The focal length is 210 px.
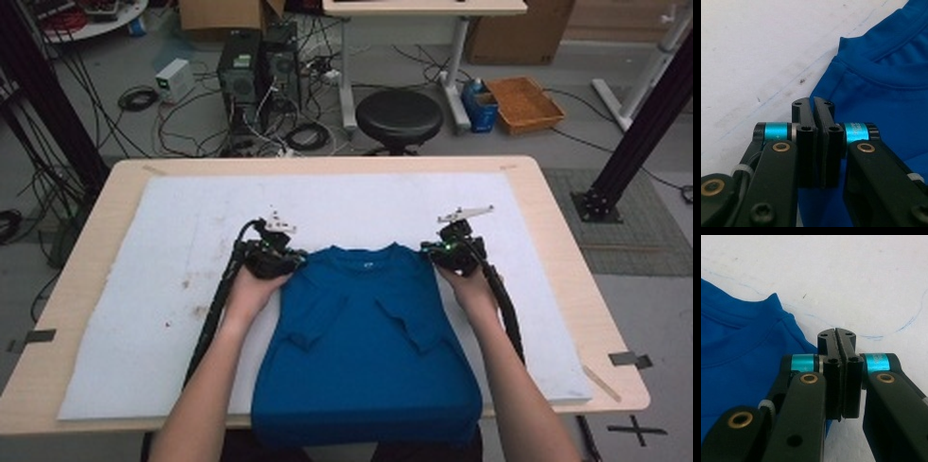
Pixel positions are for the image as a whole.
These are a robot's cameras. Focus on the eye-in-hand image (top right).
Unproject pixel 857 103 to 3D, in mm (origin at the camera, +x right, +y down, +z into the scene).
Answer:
(25, -6, 125)

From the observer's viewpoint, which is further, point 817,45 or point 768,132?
point 817,45

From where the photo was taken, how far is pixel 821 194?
87mm

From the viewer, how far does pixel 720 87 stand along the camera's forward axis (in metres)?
0.12

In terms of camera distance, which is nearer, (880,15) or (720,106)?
(720,106)

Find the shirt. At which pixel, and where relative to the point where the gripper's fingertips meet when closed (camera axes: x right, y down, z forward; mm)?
(915, 94), offset (63, -13, 19)

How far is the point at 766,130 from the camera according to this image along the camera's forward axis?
8.6cm

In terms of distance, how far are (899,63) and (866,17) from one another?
52mm

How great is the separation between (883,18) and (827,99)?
104 mm

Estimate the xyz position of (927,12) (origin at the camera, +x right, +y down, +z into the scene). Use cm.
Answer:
(8.6, -7.8, 16.7)

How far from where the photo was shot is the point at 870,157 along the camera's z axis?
0.07 metres

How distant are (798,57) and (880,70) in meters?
0.05

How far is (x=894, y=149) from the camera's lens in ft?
0.37

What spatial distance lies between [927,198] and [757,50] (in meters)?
0.13

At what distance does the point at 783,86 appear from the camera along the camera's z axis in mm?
128

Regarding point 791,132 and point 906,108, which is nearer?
point 791,132

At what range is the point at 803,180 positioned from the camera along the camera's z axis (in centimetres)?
8.6

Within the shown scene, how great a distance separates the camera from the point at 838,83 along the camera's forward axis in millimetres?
124
